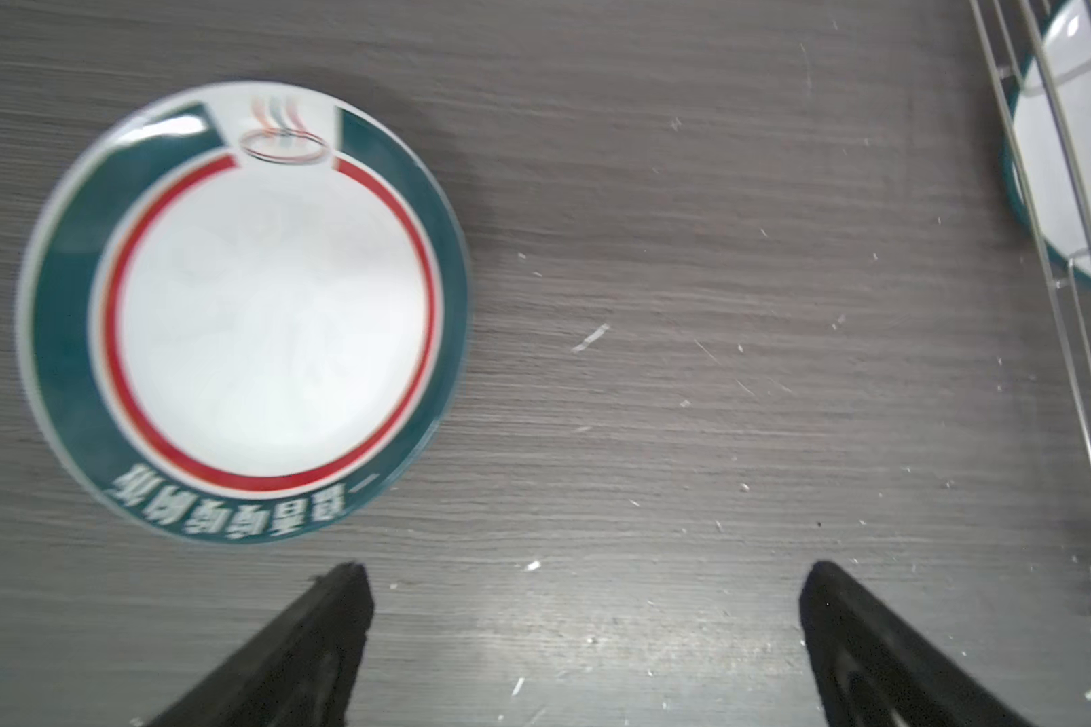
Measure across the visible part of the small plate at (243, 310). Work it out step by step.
Physical size ≈ 19.9 cm
Opposite edges: (242, 81), (242, 544)
Apparent size = 544 − 81 = 463 px
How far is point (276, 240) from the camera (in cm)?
22.8
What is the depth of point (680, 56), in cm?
26.2
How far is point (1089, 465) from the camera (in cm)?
26.1
